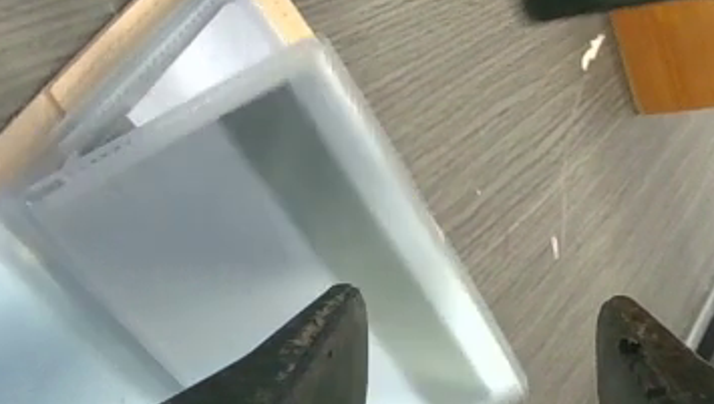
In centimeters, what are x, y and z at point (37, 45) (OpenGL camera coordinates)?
(-5.5, 2.7, -16.1)

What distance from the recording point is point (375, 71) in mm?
234

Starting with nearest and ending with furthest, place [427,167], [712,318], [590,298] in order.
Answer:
[427,167]
[590,298]
[712,318]

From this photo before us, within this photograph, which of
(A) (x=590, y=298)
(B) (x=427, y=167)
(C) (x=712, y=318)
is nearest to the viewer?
(B) (x=427, y=167)

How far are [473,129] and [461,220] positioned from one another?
30 millimetres

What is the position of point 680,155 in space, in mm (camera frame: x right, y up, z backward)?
(165, 24, -424)

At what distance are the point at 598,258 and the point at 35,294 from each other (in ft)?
0.78

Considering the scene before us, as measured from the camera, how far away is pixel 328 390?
4.45 inches

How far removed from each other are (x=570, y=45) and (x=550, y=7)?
203 millimetres

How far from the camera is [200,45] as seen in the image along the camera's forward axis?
17.2 centimetres

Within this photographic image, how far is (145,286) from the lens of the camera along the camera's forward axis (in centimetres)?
16.2

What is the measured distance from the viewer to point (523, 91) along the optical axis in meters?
0.30

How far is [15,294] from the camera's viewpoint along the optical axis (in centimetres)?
14.8

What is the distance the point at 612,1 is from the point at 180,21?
8.2 centimetres

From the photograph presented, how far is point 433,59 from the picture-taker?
0.26m

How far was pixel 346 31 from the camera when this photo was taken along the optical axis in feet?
0.74

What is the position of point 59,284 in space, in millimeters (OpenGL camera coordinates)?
(-48, -14, -153)

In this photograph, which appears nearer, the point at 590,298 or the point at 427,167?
the point at 427,167

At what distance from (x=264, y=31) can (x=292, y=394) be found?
104 mm

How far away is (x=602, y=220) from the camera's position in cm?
34.2

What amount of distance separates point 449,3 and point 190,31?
11.5 centimetres

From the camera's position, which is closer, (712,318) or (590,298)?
(590,298)
